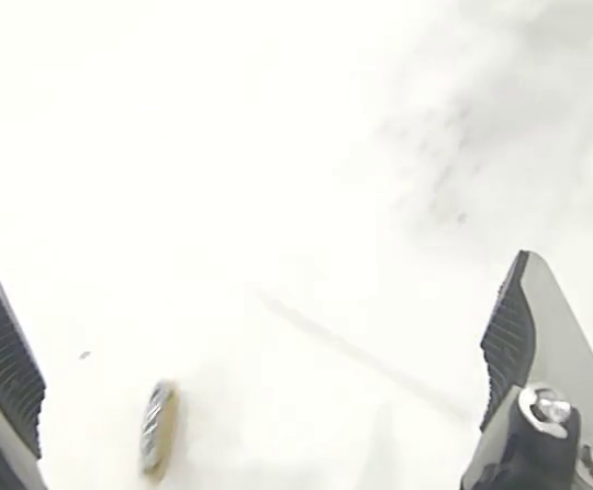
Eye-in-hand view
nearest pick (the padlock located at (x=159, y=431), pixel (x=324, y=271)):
padlock located at (x=159, y=431)
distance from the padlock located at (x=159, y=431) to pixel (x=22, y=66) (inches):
11.2
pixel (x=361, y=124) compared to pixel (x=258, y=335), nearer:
pixel (x=258, y=335)
